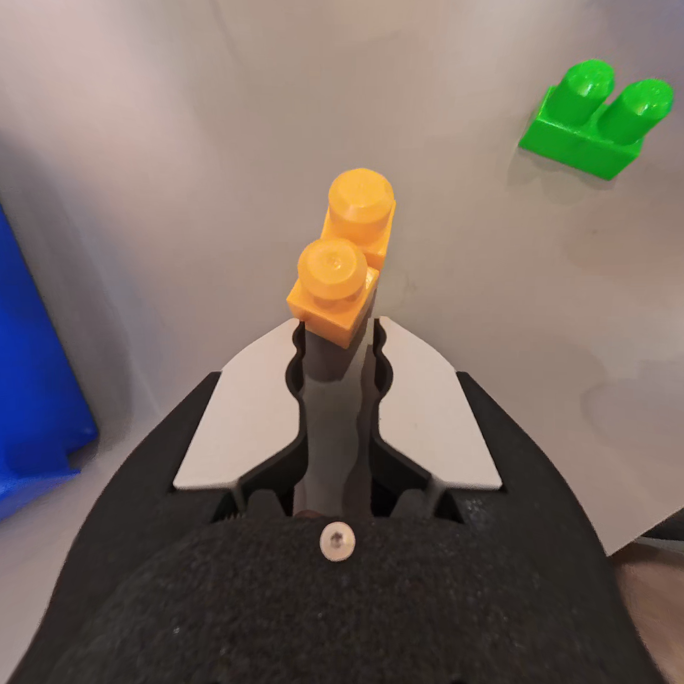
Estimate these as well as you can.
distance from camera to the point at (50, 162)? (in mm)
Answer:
185 mm
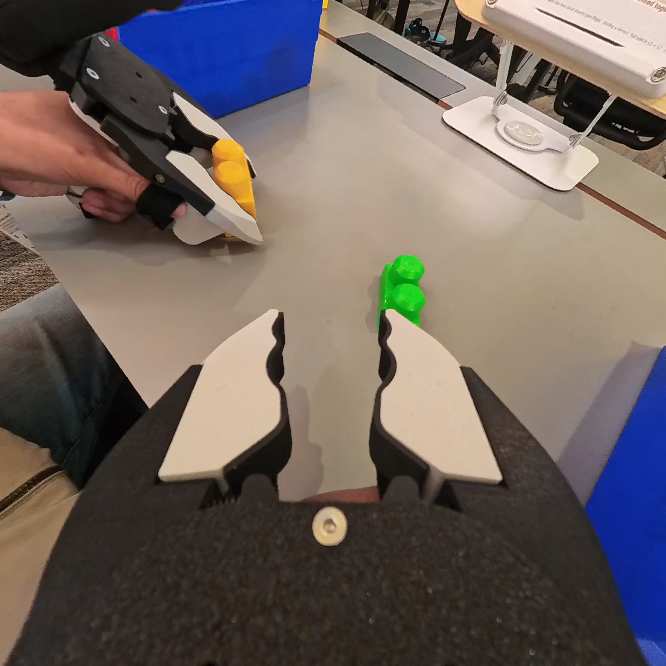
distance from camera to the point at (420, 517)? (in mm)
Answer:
50 mm
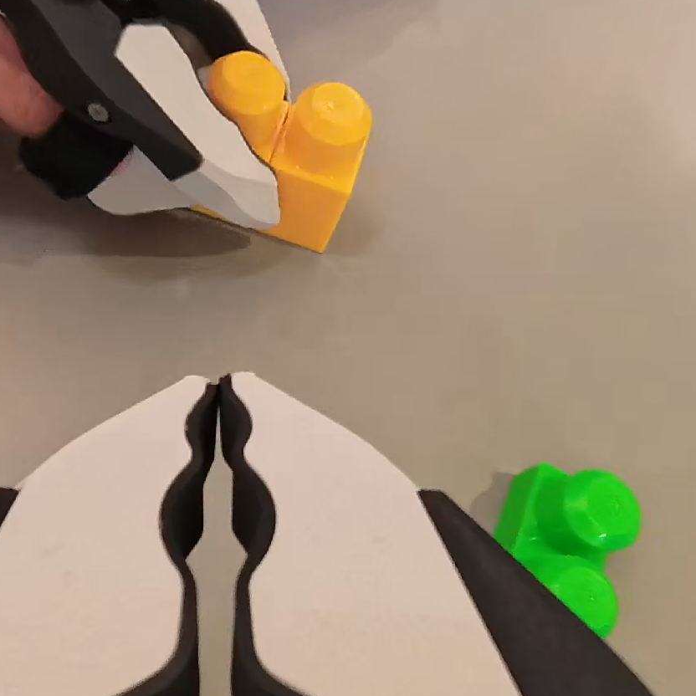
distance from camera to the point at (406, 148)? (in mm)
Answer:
328 mm
